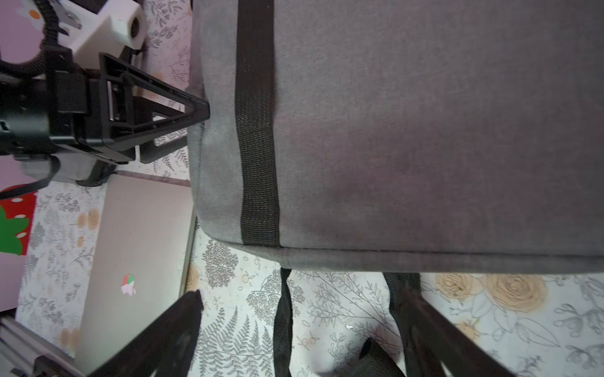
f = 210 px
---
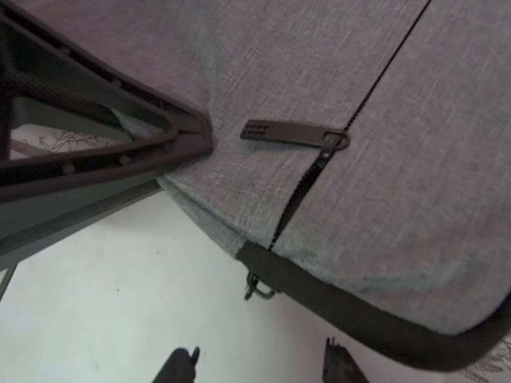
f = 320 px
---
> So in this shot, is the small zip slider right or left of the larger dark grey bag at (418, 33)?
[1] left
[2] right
1
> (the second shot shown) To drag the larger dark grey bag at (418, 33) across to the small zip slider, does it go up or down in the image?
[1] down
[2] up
1
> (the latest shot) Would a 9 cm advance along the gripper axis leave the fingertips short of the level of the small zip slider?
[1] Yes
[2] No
2
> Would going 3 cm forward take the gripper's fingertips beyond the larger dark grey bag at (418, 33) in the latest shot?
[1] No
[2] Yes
1
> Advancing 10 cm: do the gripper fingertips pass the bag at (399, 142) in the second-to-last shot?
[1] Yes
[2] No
1
